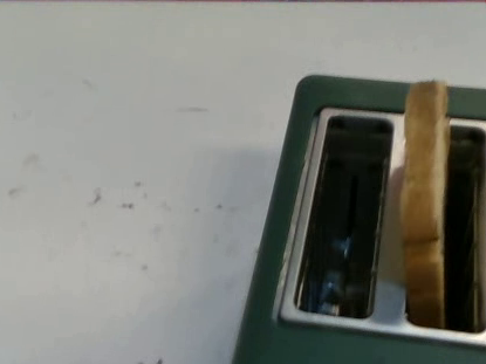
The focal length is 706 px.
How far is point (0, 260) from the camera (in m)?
0.534
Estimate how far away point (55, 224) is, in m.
0.555
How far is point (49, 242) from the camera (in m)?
0.544
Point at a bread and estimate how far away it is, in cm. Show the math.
Location: (426, 223)
Edges: (400, 204), (444, 204)
Span in pixels = 444 - 400 = 44 px
Actual span ≈ 1.8 cm
Distance = focal length * actual span / span in pixels = 706 * 1.8 / 44 = 28.9 cm
